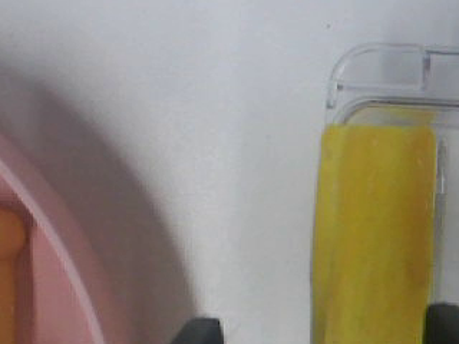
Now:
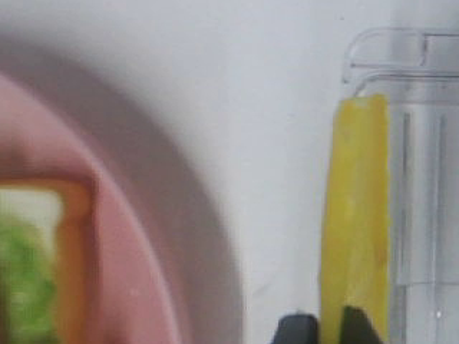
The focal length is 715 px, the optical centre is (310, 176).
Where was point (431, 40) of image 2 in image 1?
[433, 59]
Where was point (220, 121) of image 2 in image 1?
[181, 142]
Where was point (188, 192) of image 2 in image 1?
[142, 225]
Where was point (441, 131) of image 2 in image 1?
[439, 159]
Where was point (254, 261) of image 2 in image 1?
[218, 307]
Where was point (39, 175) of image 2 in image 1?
out of view
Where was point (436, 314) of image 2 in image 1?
out of view
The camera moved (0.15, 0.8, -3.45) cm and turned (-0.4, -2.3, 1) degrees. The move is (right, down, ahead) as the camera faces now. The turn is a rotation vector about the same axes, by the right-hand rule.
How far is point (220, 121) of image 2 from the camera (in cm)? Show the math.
In image 1: (181, 142)
Lens distortion: small
Without the rotation = (181, 142) rotated by (0.4, 2.3, -1) degrees = (210, 139)
Parallax in y = 139 - 121 = 18 px
Pixels from centre = 139 - 176 = -37 px
Depth = (focal length * move down - pixels from centre * move ahead) / parallax = (715 * 0.8 - (-37) * (-3.45)) / 18 = (572 - 127.65) / 18 = 444.35 / 18 = 24.7 cm
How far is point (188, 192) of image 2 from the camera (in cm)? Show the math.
In image 1: (142, 225)
Lens distortion: small
Without the rotation = (142, 225) rotated by (0.4, 2.3, -1) degrees = (173, 222)
Parallax in y = 222 - 192 = 30 px
Pixels from centre = 222 - 176 = 46 px
Depth = (focal length * move down - pixels from centre * move ahead) / parallax = (715 * 0.8 - 46 * (-3.45)) / 30 = (572 - (-158.7)) / 30 = 730.7 / 30 = 24.4 cm
